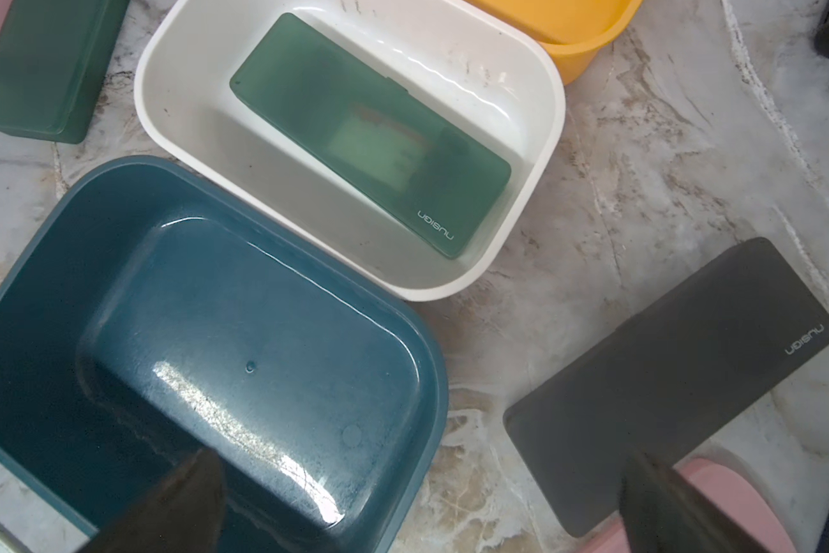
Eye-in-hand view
The end effector reaches the green pencil case seen at column 38, row 93 with its fingertips after moving 27.8cm to the left, 3.3cm up and 25.0cm forward.
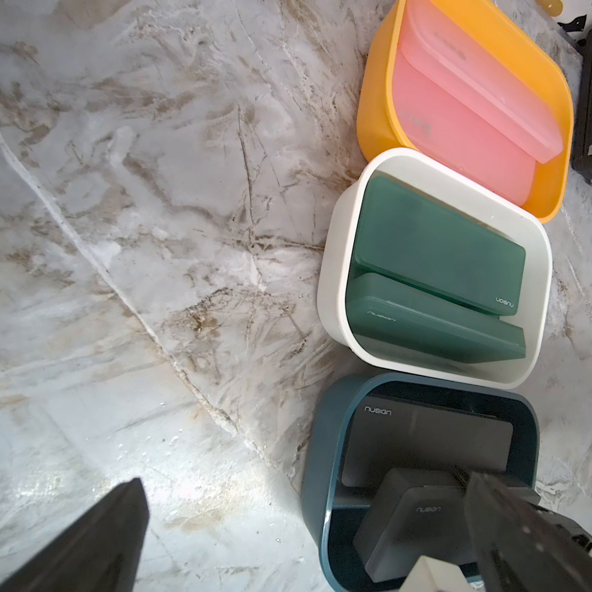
The end effector reaches the dark blue storage box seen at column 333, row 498 with its fingertips after moving 1.9cm to the right, 13.3cm down and 9.2cm forward.
